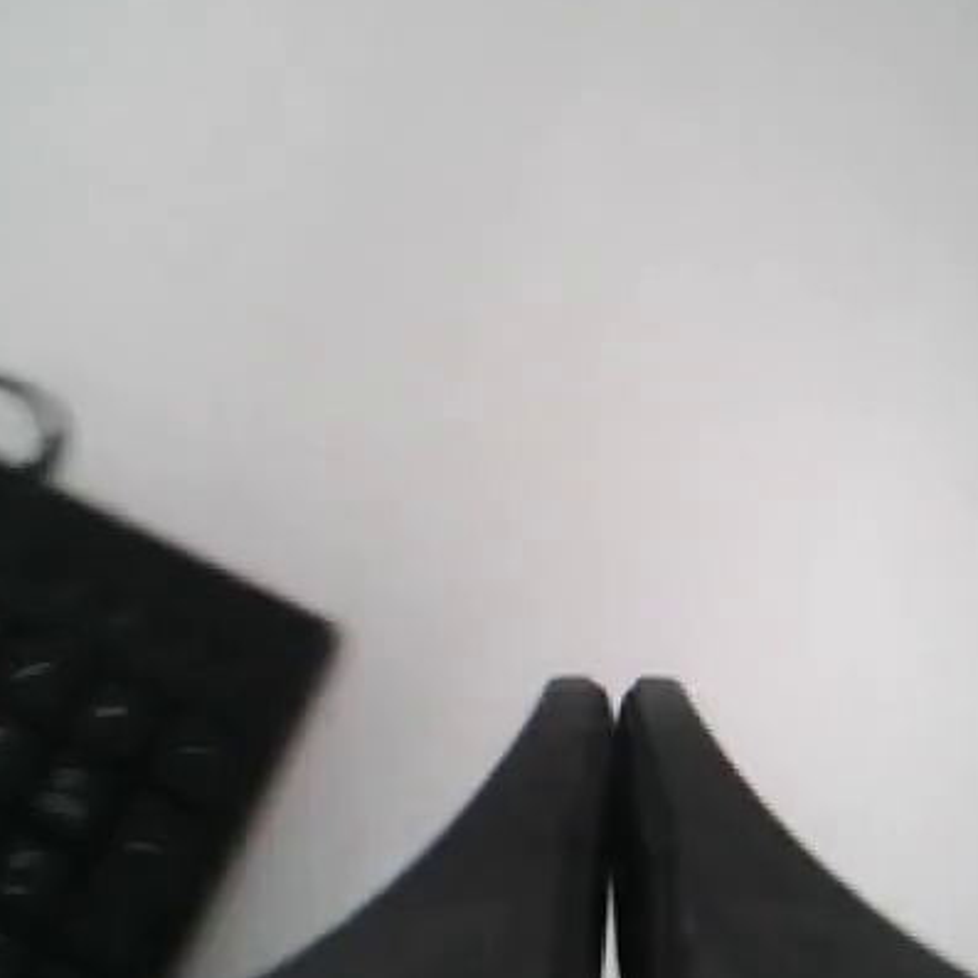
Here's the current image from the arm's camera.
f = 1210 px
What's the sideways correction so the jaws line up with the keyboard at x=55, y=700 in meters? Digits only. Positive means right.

-0.119

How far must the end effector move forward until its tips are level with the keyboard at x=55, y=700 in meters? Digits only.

0.135

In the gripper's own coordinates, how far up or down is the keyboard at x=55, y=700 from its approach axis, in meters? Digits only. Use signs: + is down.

0.063

